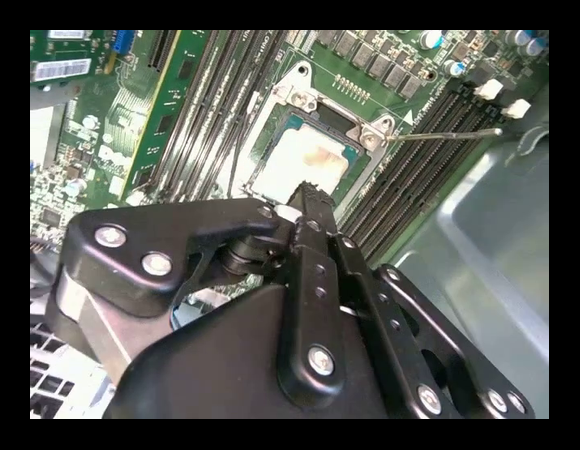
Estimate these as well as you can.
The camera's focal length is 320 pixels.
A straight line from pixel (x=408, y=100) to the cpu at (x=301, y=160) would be 6.8 cm long.
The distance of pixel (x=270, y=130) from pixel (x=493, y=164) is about 13.4 cm.
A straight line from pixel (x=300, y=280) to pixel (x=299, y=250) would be 1.8 cm long.
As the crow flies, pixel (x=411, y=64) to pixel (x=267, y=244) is 13.1 cm.
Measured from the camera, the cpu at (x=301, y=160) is 18.7 cm away.
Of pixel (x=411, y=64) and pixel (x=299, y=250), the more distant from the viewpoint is pixel (x=411, y=64).
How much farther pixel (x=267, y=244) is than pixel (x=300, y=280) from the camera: 2.6 cm.
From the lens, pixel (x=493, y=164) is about 19.0 cm away.
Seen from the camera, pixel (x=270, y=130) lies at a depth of 18.5 cm.
